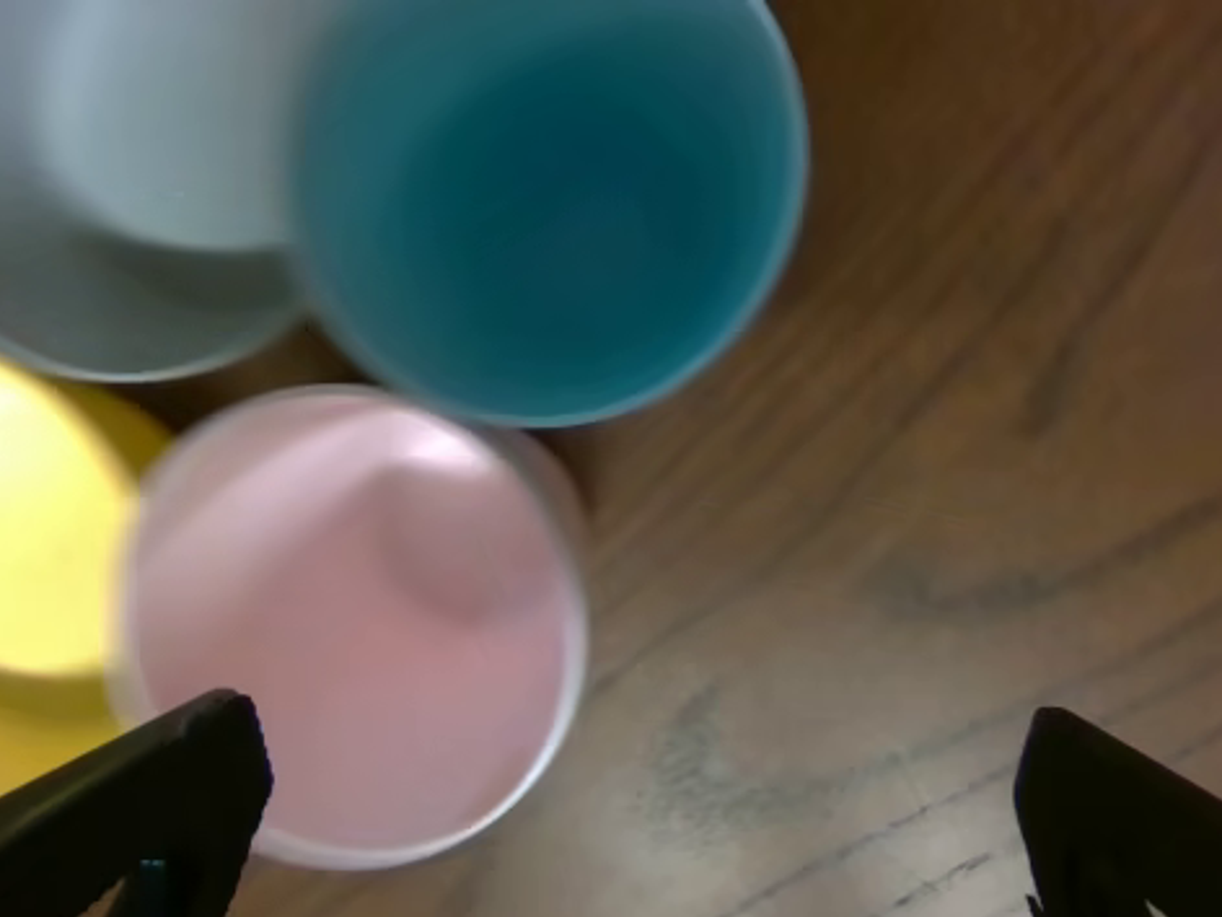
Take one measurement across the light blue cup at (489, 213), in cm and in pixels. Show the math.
Actual size ≈ 7.4 cm
Edges: (296, 213), (801, 213)
Size in pixels = 801 − 296 = 505 px
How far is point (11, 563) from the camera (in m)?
0.220
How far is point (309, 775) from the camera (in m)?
0.149
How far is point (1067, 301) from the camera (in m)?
0.194
